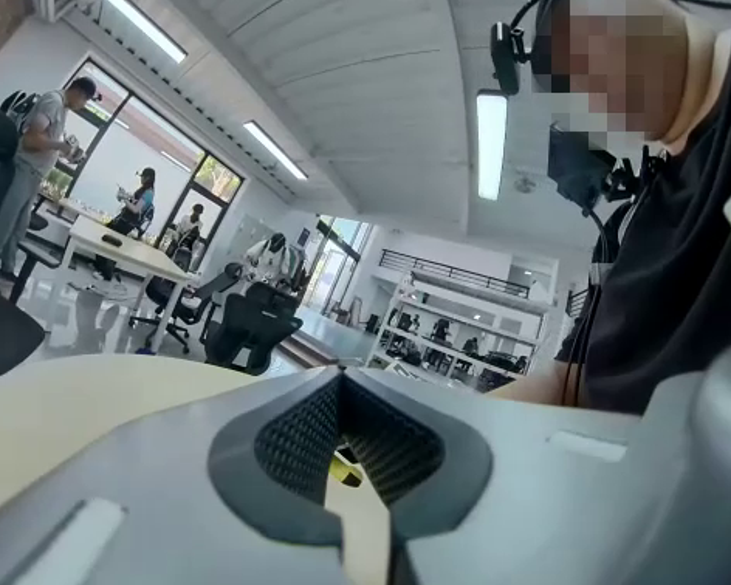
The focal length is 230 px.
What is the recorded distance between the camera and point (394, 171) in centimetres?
277.8

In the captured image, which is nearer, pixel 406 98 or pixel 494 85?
pixel 494 85

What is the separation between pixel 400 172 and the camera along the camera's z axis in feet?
9.037

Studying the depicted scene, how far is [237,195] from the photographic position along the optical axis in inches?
154.50

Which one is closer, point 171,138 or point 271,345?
point 271,345

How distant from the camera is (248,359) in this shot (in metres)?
1.541

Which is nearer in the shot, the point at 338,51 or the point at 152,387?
the point at 152,387

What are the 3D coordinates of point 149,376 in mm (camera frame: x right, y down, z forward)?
(-547, 246, 461)

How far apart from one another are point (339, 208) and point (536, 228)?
3331 mm

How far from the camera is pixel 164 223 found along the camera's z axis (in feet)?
10.185

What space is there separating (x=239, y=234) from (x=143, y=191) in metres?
1.819

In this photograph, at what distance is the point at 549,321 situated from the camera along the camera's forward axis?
2.681m

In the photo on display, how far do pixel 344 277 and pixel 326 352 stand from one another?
2.363 meters

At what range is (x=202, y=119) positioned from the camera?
2602mm

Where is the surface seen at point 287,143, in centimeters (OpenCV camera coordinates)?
(-114.2, -220.2, 289.1)

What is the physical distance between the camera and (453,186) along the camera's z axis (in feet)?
8.672

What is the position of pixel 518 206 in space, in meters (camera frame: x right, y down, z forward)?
(1.904, -0.985, 2.519)

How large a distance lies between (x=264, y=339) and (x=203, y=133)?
3.756 metres

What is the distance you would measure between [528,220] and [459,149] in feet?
5.046

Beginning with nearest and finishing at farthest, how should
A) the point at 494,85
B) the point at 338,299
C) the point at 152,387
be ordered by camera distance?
1. the point at 152,387
2. the point at 494,85
3. the point at 338,299

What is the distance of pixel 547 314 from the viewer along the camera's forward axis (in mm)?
2739

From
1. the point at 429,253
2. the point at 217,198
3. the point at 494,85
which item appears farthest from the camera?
the point at 429,253

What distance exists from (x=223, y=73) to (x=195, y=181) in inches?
88.90
